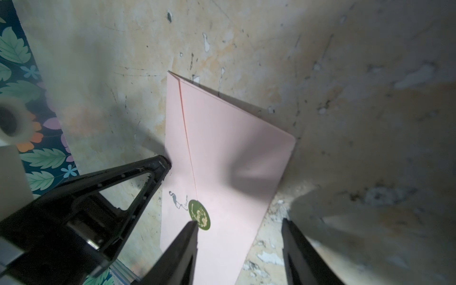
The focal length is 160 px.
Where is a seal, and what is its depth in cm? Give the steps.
Location: (199, 214)
Edges: (191, 200), (207, 229)
Size in the image = sqrt((207 - 191)^2 + (229 - 200)^2) = 33 px
Actual size ≈ 3.0 cm
Distance = focal length * actual size / size in the image = 160 * 3.0 / 33 = 14.5 cm
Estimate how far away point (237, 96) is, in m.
0.098
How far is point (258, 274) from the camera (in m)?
0.126
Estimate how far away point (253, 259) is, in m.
0.124
